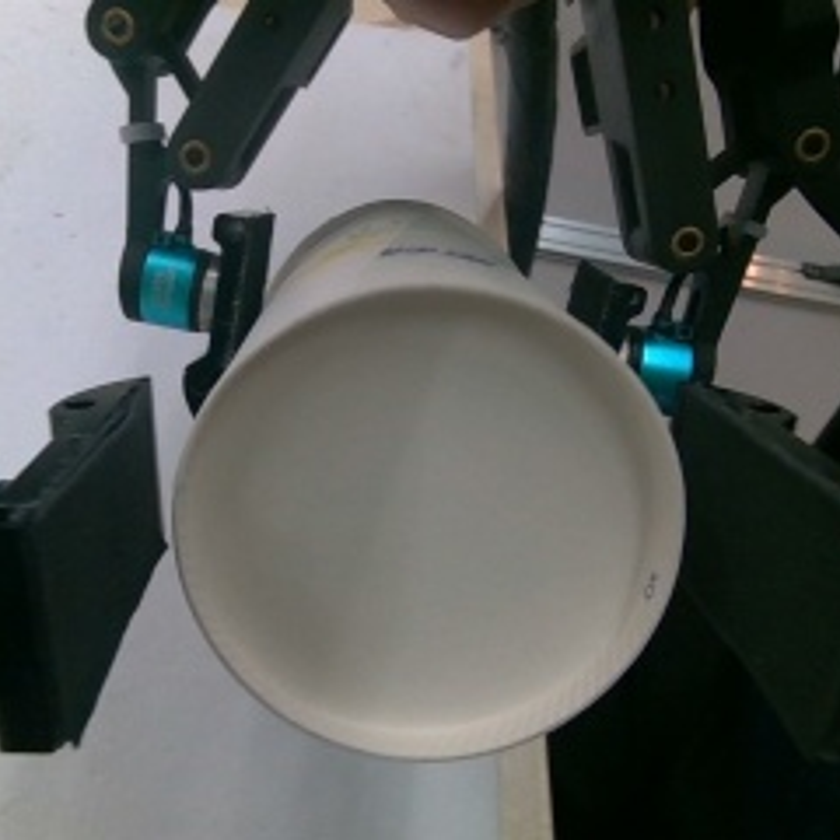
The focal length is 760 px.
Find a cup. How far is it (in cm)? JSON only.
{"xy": [428, 488], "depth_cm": 7.2}
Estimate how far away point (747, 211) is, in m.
0.129
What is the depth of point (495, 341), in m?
0.068
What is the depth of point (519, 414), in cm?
7.0
